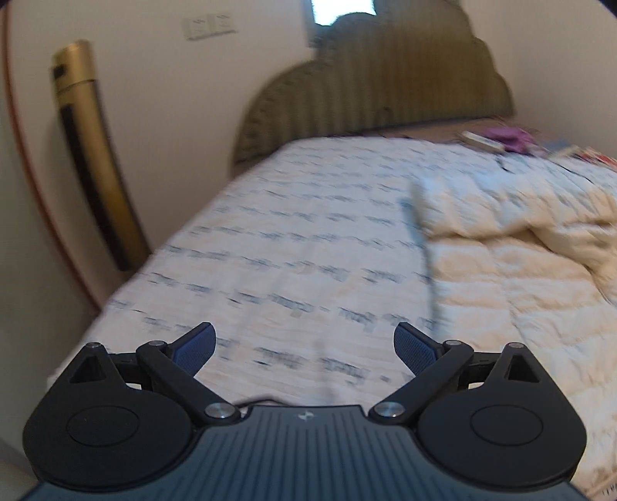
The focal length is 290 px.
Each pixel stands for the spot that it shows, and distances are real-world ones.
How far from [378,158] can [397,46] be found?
798mm

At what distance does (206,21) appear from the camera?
2.285ft

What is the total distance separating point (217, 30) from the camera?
2.396ft

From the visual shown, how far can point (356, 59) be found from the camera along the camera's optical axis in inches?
37.61

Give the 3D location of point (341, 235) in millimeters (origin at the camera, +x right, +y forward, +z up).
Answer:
(52, 407, 31)

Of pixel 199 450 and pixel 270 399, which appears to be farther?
pixel 270 399

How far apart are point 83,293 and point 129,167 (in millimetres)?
528

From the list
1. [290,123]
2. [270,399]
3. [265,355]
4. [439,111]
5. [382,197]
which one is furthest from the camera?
[439,111]

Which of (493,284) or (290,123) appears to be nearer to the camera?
(493,284)

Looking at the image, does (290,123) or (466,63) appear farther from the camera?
(466,63)

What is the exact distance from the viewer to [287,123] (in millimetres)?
973

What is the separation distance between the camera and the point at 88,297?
88.8cm

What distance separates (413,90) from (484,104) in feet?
2.437

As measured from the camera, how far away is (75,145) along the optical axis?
1.755ft

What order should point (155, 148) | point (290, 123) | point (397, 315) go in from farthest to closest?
point (290, 123), point (155, 148), point (397, 315)

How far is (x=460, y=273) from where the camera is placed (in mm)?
293

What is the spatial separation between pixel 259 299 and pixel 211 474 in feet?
0.907

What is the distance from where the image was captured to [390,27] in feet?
3.071

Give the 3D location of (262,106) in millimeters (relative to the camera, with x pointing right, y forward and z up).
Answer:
(-146, 907, 527)

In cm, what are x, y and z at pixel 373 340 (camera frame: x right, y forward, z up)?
(6.5, 25.6, -7.8)

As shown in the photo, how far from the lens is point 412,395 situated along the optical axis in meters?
0.065

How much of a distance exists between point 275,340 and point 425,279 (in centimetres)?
18.3

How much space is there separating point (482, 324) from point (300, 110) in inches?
38.21
